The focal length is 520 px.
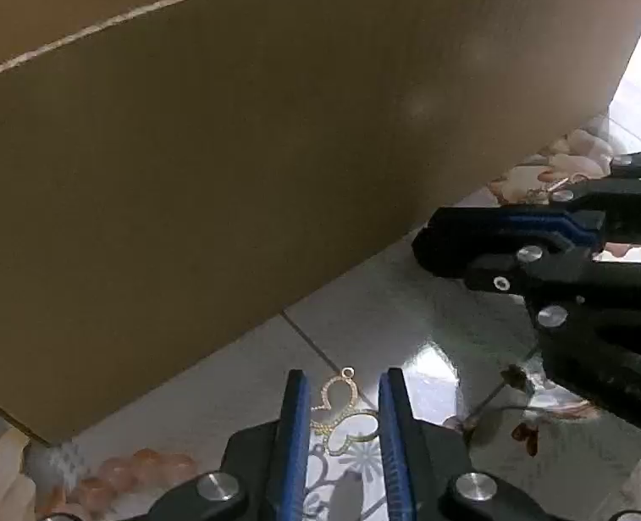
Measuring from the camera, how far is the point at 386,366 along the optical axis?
15.5 cm

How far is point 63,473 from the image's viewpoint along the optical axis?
13.1 centimetres

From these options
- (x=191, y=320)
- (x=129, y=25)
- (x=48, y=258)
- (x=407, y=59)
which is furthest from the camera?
(x=191, y=320)

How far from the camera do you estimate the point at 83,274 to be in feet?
0.322

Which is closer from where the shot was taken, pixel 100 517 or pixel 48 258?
pixel 48 258

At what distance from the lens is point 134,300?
0.114m

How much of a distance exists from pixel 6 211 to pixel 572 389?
120 mm

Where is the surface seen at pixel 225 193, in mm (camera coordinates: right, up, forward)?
(-20, 14, 109)

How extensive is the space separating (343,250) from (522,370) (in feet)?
0.225

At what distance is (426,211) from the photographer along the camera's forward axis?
0.180m

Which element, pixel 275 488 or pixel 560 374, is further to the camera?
pixel 560 374

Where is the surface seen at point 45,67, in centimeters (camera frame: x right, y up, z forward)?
(-4.0, 2.8, 6.4)

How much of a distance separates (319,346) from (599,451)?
0.095 metres

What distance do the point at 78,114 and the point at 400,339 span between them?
11.8cm

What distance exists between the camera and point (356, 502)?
131 mm

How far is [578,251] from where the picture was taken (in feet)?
0.418

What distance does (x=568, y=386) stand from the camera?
0.349 ft
